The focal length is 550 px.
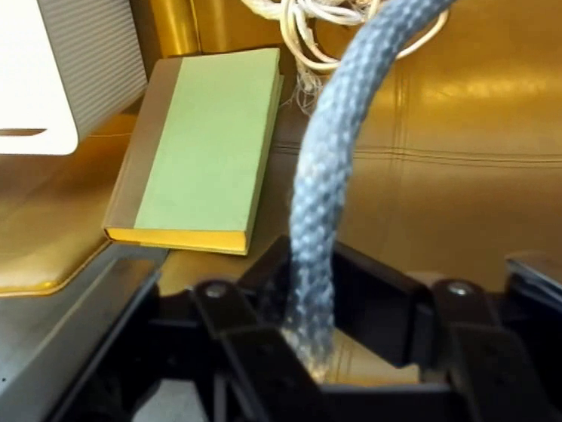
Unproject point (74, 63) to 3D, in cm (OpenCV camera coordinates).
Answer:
(-20.0, -14.4, 51.5)

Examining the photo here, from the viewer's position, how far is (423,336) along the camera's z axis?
13.1 cm

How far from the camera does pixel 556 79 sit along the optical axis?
52.2 centimetres

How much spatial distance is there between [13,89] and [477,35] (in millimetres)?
591

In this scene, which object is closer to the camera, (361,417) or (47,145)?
(361,417)

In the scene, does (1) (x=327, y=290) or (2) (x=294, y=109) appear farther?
(2) (x=294, y=109)

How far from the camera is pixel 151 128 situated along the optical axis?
558 millimetres

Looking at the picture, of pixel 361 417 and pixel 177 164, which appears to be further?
pixel 177 164

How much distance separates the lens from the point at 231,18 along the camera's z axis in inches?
23.49

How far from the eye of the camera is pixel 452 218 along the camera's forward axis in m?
0.519

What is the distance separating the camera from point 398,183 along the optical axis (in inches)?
21.97

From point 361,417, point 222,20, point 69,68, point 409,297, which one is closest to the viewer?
point 361,417

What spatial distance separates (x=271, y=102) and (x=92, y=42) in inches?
7.54

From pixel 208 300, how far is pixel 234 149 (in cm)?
39.8

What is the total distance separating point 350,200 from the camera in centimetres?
55.0

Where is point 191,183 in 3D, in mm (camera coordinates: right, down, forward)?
(-84, -25, 507)

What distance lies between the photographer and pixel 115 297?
11.9 cm

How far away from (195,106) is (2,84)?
367 mm

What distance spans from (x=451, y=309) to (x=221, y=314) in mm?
48

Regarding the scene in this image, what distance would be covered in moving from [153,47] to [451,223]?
0.380 metres

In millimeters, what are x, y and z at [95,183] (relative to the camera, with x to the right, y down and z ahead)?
(-211, -31, 607)

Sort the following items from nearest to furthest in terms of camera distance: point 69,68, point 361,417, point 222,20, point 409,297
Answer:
1. point 361,417
2. point 409,297
3. point 69,68
4. point 222,20

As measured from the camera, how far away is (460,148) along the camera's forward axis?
56.7 centimetres
